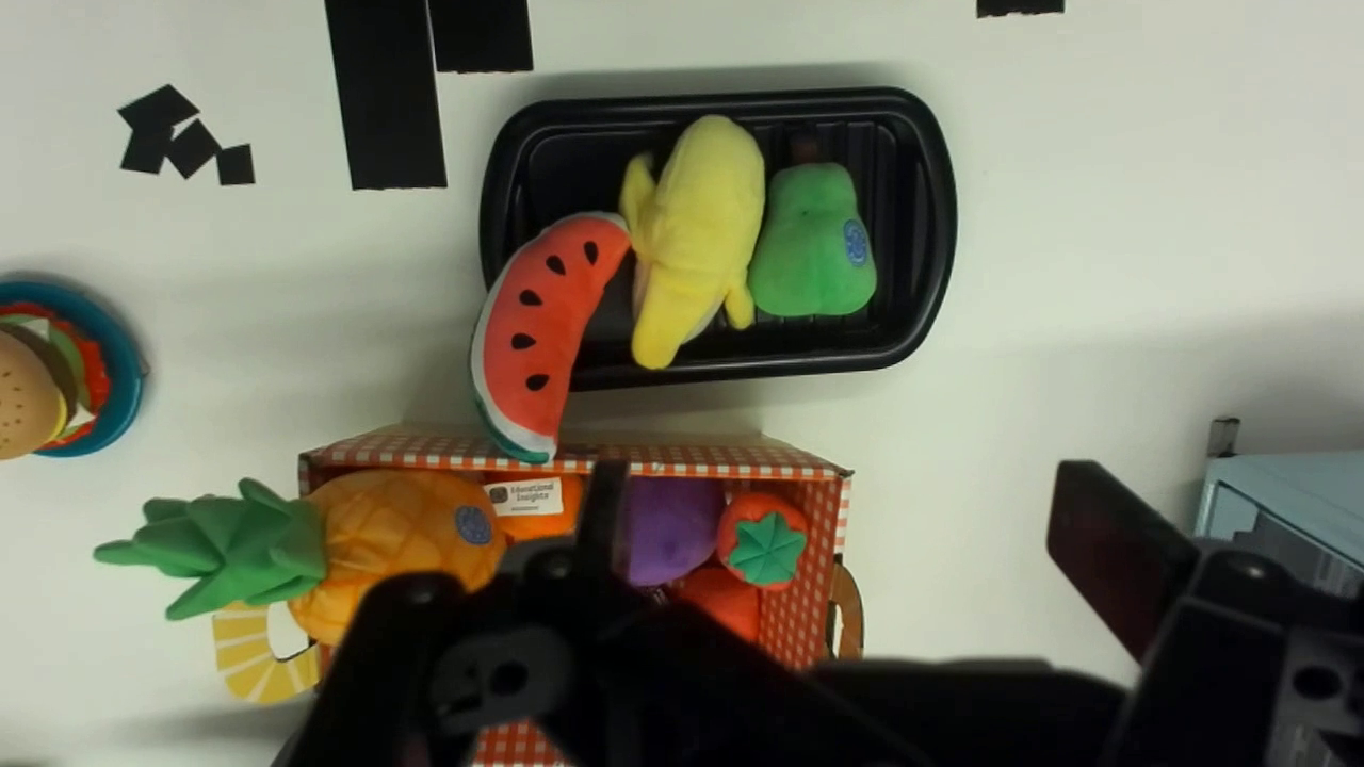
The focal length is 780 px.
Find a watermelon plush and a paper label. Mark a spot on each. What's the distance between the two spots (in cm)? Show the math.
Watermelon plush: pixel (541, 302), depth ≈ 36.3 cm
Paper label: pixel (533, 496), depth ≈ 41.1 cm
Gap in the image plane ≈ 9.9 cm
Depth gap = 41.1 − 36.3 = 4.8 cm
Straight-line distance = √(gap in the image plane² + depth gap²) = √(9.9² + 4.8²) = 11.0 cm
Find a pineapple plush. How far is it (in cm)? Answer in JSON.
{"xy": [268, 550], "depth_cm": 30.1}
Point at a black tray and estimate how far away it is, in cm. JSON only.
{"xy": [566, 145], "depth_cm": 40.9}
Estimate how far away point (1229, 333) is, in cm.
48.8
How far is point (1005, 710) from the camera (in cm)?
8.9
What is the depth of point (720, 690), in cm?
8.3
